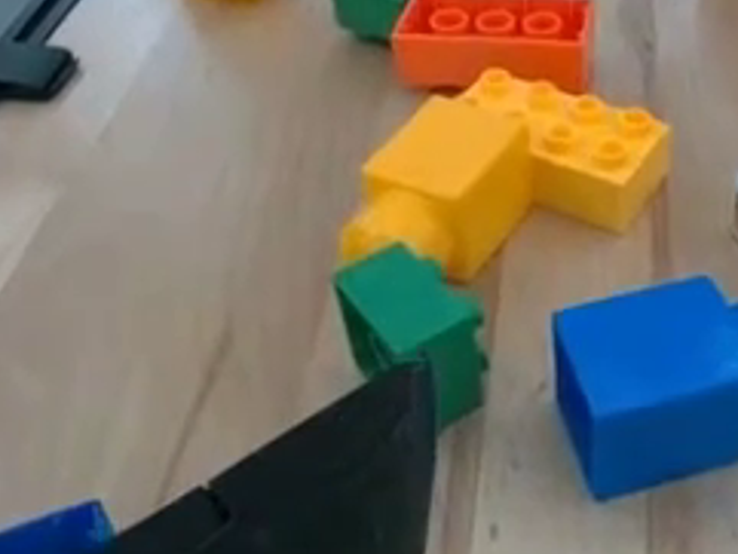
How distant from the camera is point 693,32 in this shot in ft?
1.125

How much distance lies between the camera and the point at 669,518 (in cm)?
21.0

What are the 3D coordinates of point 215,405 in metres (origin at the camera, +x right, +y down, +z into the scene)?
(-0.036, 0.031, 0.257)

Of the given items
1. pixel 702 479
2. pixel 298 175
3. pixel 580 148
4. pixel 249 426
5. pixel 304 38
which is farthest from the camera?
pixel 304 38

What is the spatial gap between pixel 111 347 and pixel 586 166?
0.134 meters

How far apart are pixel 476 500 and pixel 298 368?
0.201 ft

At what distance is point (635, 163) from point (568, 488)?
0.316 feet

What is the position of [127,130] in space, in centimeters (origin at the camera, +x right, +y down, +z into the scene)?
(-7.8, -4.9, 35.0)

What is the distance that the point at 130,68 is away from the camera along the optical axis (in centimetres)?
37.7

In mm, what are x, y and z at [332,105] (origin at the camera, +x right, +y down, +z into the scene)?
(-11, -58, 343)

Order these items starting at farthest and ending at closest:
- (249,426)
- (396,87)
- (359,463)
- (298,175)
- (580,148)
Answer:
(396,87), (298,175), (580,148), (249,426), (359,463)

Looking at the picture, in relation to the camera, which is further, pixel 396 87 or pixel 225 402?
pixel 396 87

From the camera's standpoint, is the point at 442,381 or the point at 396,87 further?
the point at 396,87

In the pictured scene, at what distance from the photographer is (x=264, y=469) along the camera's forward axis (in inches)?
3.17

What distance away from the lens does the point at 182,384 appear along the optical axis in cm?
26.4

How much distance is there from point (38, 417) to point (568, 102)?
0.165m

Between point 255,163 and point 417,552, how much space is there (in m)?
0.238

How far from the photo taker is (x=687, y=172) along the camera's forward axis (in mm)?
289

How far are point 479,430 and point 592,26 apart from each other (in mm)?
168

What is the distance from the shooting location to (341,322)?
0.269 m

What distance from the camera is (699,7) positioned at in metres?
0.354

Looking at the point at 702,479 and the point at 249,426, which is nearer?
the point at 702,479

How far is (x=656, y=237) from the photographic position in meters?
0.272
